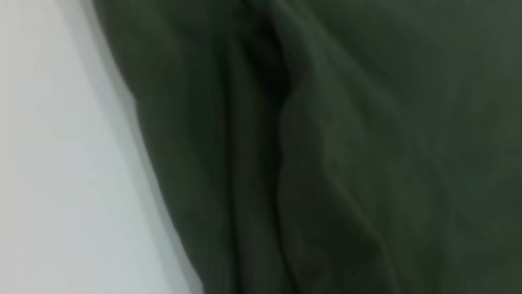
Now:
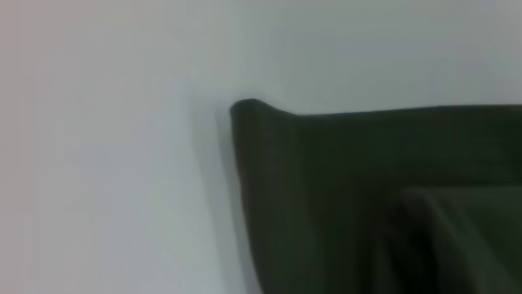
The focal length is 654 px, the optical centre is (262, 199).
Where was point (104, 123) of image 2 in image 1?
out of view
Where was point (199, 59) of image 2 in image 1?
out of view
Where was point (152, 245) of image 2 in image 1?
[9, 32]
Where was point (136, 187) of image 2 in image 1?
out of view
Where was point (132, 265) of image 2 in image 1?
out of view
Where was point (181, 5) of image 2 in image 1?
out of view
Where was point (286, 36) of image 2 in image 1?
out of view
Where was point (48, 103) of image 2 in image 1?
out of view
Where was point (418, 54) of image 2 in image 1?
out of view
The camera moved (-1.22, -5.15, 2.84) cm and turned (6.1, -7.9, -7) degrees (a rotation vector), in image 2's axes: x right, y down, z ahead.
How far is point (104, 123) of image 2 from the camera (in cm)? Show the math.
Same point in image 1: out of view, so can't triangulate
Estimated depth ≈ 20.4 cm
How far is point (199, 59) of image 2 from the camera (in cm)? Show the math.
Same point in image 1: out of view, so can't triangulate
Estimated depth ≈ 22.3 cm
